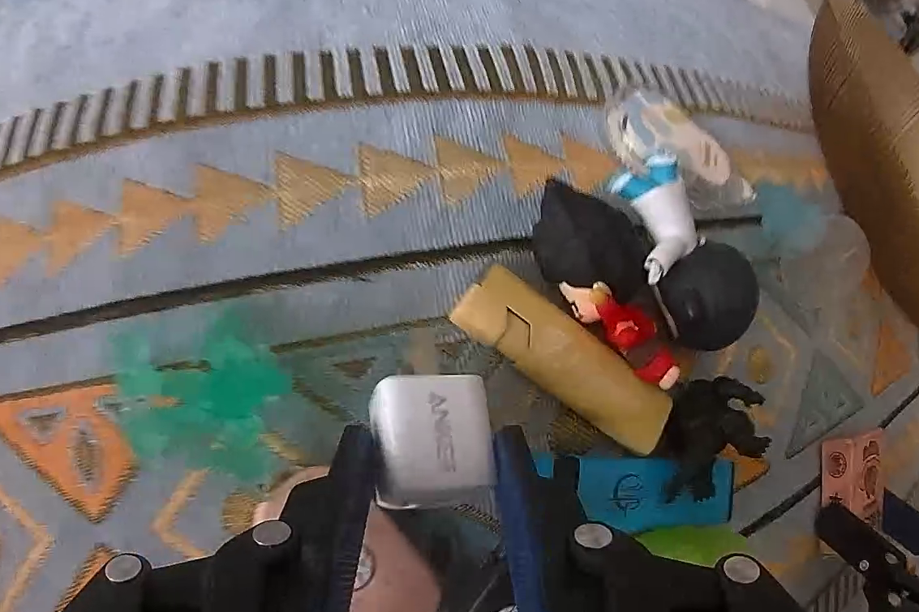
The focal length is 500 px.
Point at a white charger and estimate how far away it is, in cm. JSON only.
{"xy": [432, 431], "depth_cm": 11.5}
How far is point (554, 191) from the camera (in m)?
0.143
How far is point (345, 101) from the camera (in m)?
0.158
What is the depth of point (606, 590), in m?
0.064
